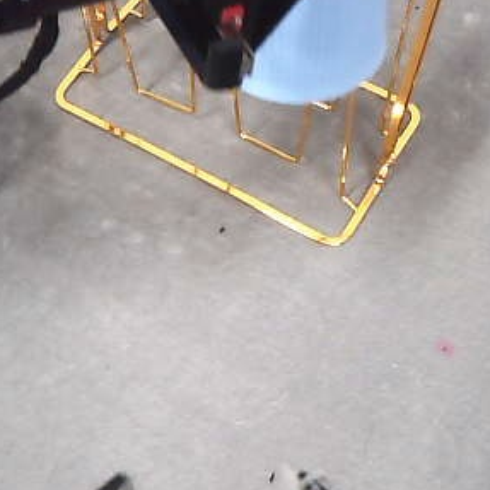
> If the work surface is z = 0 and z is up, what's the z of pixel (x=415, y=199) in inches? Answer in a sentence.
It's 0.0 inches up.
